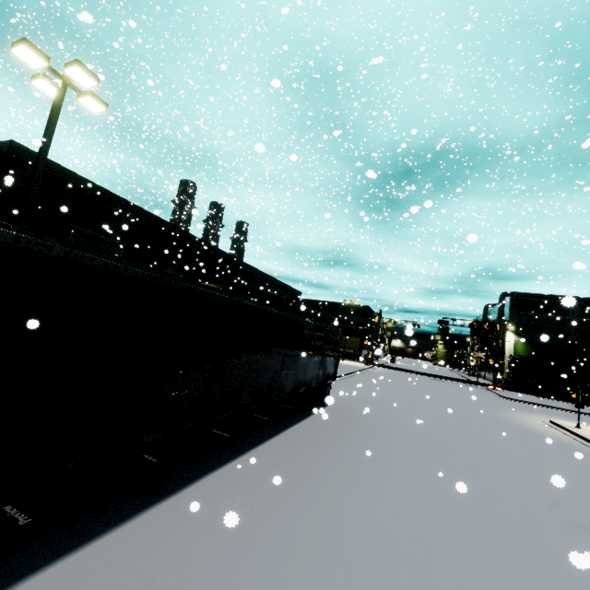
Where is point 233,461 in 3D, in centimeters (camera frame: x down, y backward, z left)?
(416, -738, 153)

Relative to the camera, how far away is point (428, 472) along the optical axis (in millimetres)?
8664

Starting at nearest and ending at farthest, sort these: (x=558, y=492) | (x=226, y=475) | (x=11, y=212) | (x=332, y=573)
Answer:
1. (x=332, y=573)
2. (x=226, y=475)
3. (x=558, y=492)
4. (x=11, y=212)

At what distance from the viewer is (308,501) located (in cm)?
614

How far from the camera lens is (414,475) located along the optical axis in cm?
830

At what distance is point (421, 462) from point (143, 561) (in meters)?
8.32

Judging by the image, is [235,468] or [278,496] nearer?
[278,496]

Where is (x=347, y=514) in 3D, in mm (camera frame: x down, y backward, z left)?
(4376, -5871, -1037)

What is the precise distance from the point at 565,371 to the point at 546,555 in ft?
172

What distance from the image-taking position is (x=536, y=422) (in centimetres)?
2044

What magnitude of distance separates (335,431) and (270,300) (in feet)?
56.6

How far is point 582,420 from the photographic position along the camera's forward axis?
25.0 metres

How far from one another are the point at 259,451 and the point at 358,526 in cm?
345

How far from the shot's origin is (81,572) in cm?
371

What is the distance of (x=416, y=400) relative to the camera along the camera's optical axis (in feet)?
70.6

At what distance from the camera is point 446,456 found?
1032 centimetres

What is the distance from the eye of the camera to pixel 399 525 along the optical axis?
582cm

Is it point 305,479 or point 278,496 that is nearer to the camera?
point 278,496

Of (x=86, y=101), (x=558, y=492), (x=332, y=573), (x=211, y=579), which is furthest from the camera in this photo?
(x=86, y=101)

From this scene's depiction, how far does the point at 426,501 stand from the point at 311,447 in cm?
340

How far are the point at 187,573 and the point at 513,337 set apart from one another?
5849 centimetres

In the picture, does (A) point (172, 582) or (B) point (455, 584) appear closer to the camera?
(A) point (172, 582)

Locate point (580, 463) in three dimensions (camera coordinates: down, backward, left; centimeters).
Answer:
(696, -1221, -1181)
